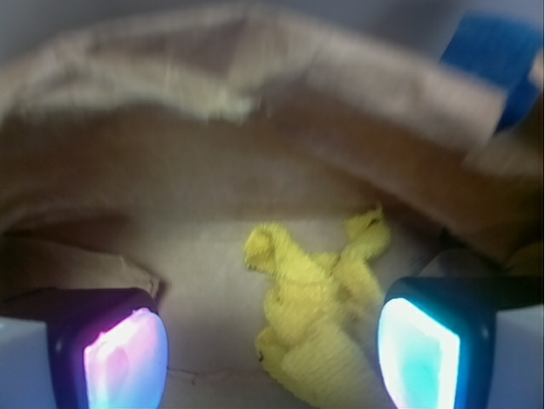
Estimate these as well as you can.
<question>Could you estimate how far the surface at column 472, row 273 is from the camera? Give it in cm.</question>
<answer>Roughly 12.7 centimetres.</answer>
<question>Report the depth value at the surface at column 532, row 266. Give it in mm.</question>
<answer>Maybe 73 millimetres.</answer>
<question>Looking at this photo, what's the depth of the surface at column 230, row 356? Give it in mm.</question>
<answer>130 millimetres, roughly.</answer>
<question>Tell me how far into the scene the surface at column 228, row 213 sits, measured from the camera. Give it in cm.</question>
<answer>Roughly 14.5 centimetres from the viewpoint.</answer>
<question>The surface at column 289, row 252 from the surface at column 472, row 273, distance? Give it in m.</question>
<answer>It comes to 0.096 metres.</answer>
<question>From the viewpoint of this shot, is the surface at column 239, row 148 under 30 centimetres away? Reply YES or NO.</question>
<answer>YES</answer>
